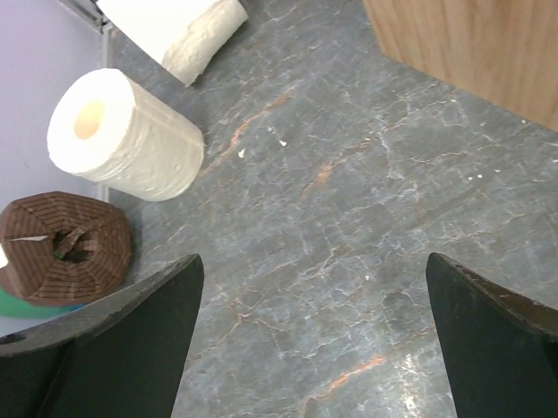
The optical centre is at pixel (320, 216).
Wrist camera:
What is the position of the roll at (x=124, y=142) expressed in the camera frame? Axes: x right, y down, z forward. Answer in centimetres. [-16.6, -6.3, 32.9]
